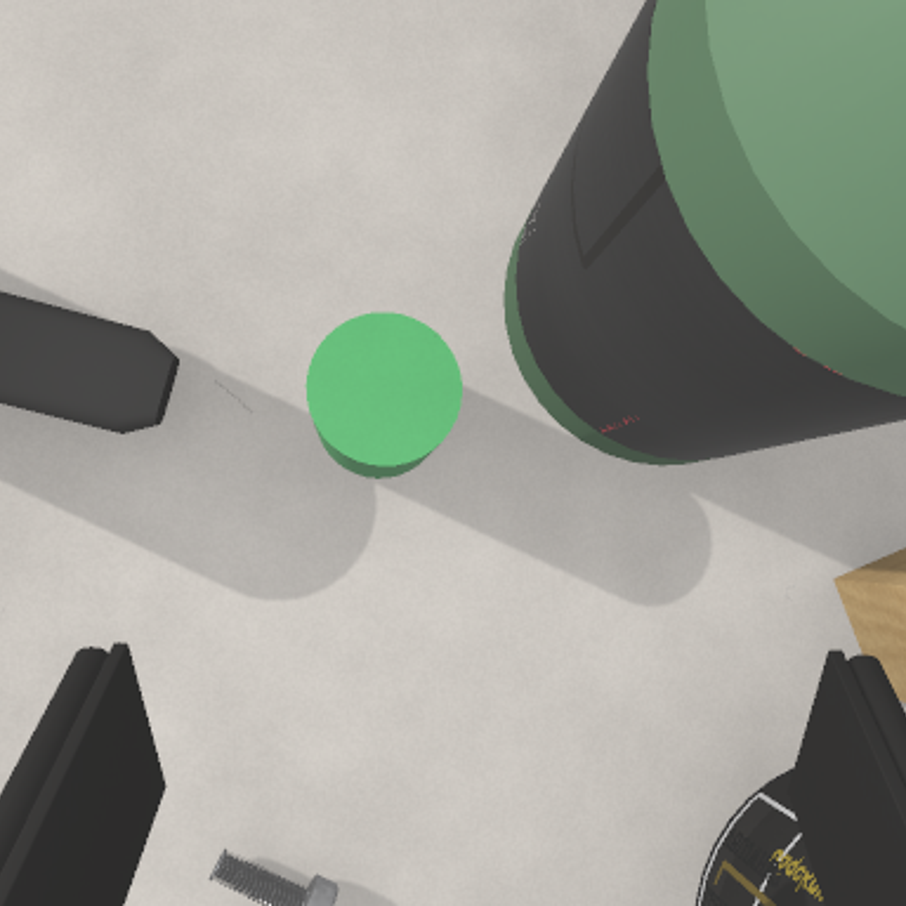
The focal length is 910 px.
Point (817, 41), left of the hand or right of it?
right
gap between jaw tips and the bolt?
0.097 metres
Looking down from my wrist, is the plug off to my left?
yep
